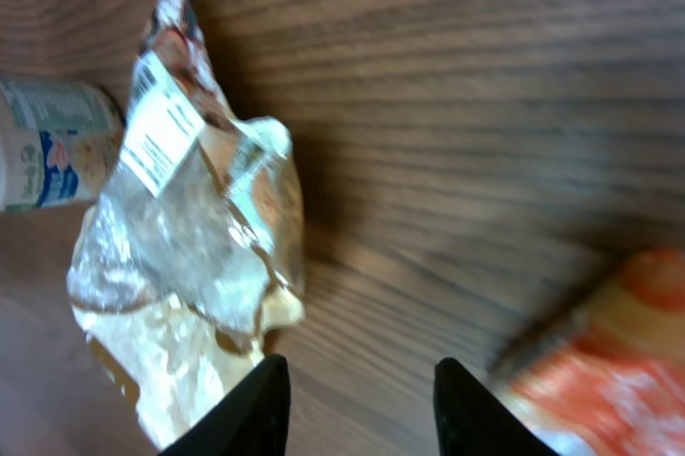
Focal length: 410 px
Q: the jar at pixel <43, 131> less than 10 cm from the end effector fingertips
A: No.
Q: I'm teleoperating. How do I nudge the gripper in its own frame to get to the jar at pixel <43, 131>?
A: 15.3 cm to the left; 3.2 cm up; 12.2 cm forward.
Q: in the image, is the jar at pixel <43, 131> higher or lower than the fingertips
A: Higher.
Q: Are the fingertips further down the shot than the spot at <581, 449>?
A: No.
